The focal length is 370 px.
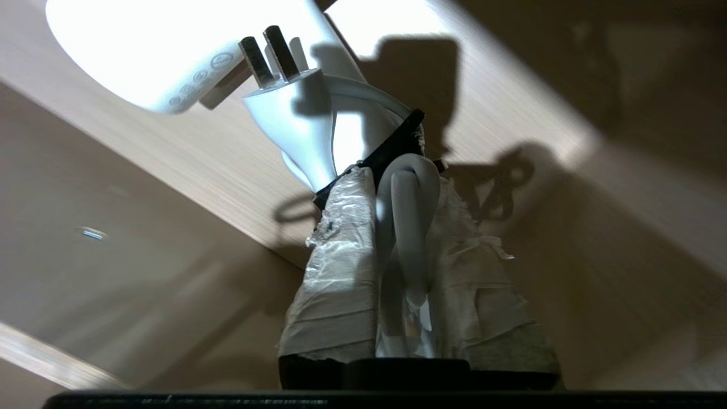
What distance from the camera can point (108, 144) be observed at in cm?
28.6

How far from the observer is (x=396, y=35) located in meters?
0.240

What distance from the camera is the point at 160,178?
0.975ft

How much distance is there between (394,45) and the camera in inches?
9.58

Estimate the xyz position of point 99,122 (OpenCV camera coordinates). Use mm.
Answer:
(-204, -64, 280)

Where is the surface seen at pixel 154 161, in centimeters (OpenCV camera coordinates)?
(-16.7, -3.6, 29.1)

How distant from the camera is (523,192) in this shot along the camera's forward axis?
290 mm

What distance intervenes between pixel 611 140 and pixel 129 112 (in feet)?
1.154

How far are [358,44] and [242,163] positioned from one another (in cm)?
12.8

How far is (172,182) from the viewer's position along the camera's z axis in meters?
0.298

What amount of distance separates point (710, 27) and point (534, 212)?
0.153 meters

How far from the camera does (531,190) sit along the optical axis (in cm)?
28.7

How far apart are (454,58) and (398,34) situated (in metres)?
0.041

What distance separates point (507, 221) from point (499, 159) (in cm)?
5.5

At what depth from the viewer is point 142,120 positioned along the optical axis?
0.911 ft

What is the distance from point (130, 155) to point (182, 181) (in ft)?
0.139

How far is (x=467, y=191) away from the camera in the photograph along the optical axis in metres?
0.299

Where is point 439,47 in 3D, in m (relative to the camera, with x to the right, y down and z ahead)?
(0.050, -0.106, 0.243)
